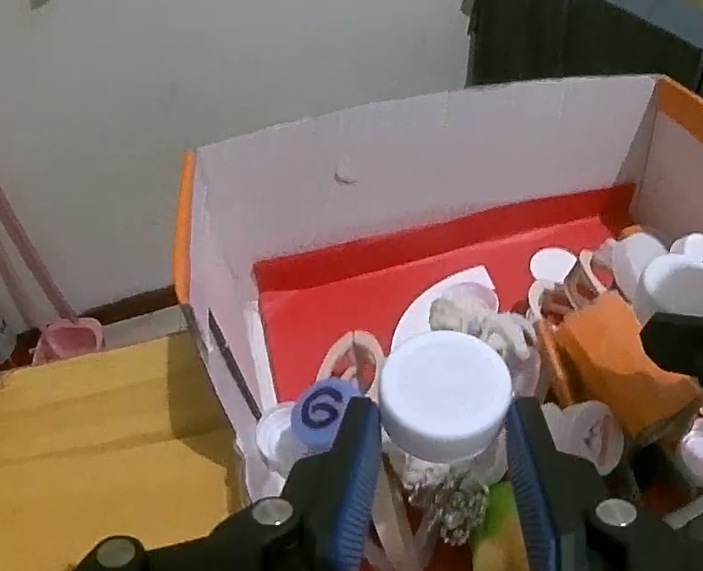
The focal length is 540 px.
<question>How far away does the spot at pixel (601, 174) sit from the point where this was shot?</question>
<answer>Its depth is about 31.0cm.</answer>
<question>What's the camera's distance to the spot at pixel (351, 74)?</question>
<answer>108.5cm from the camera.</answer>
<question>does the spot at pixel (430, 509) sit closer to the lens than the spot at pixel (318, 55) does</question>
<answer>yes</answer>
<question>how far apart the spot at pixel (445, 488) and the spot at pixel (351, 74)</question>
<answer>104.8cm</answer>
